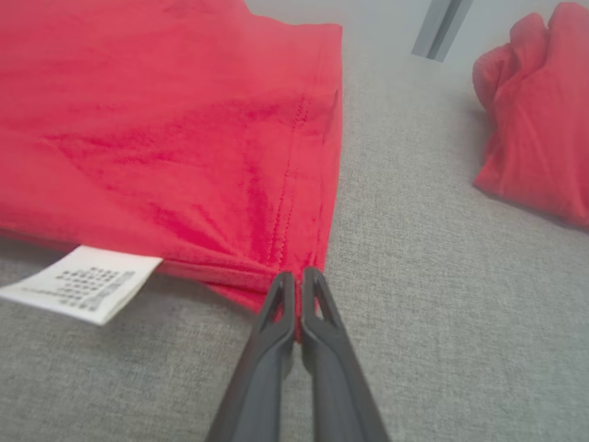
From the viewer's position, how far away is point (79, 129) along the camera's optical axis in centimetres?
15.3

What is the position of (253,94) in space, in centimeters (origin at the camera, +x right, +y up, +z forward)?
(-2.3, 7.0, 18.8)

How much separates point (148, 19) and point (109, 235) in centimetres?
18.9

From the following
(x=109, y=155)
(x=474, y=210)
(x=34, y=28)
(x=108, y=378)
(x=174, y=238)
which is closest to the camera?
(x=108, y=378)

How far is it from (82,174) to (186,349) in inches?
3.44

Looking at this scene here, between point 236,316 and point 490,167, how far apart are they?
0.165m

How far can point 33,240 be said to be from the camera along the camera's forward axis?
11.8cm

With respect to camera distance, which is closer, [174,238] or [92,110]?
[174,238]

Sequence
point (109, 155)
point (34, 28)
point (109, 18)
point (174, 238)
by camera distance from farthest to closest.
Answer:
1. point (109, 18)
2. point (34, 28)
3. point (109, 155)
4. point (174, 238)

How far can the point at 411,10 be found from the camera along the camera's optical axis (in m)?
0.586

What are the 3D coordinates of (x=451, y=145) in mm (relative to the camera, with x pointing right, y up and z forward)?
(103, 50, 220)

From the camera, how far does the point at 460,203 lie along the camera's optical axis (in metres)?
0.181

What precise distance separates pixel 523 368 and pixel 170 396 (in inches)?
5.27

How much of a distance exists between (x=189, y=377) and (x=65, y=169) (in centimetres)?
10.2

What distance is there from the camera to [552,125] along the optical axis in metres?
0.180

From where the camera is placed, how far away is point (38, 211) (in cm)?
11.8

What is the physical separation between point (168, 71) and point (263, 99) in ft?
0.200

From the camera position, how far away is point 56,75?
177 millimetres

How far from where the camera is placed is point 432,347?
123 millimetres

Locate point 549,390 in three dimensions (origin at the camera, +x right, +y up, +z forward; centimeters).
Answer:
(10.0, -6.7, 12.1)

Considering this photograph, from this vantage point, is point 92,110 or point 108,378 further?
point 92,110

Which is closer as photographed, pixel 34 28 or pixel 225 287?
pixel 225 287

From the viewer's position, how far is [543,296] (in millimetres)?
149
